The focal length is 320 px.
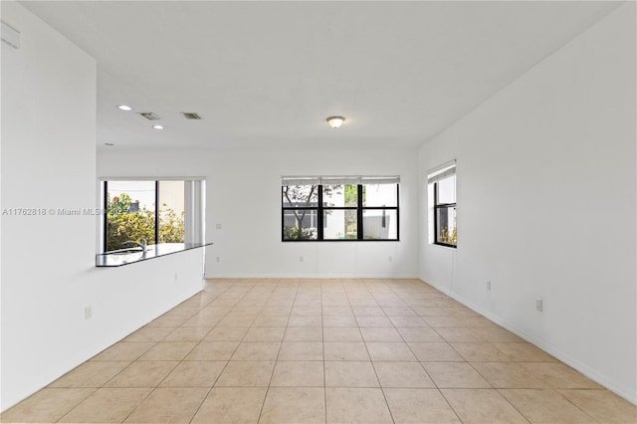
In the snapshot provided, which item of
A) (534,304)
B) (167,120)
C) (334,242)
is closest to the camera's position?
(534,304)

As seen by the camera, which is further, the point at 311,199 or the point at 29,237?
the point at 311,199

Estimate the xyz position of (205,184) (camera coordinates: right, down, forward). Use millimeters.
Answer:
(-2309, -559, 6523)

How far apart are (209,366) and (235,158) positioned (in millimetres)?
4657

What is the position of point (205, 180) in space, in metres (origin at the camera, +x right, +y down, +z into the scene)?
(-2.31, -0.64, 6.52)

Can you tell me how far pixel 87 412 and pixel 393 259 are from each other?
17.8 feet

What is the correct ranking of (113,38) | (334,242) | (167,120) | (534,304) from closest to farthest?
1. (113,38)
2. (534,304)
3. (167,120)
4. (334,242)

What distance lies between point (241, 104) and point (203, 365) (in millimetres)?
2866

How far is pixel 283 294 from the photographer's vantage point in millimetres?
5129

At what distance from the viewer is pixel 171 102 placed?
3.80m

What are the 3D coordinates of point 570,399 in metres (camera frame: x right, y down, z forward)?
(1.67, 1.24, 2.11)

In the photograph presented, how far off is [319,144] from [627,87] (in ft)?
14.5

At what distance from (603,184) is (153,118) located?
16.3 feet

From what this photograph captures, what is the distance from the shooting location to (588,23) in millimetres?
2314

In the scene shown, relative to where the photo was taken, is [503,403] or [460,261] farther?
[460,261]

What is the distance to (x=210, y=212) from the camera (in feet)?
21.4

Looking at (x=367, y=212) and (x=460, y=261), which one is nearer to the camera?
(x=460, y=261)

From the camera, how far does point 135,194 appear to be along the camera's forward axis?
6922mm

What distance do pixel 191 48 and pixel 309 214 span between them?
4.32m

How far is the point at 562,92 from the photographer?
2.66 m

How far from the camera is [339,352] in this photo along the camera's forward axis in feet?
9.41

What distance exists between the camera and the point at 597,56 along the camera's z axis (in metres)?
2.33

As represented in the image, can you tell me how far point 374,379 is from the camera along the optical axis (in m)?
2.39
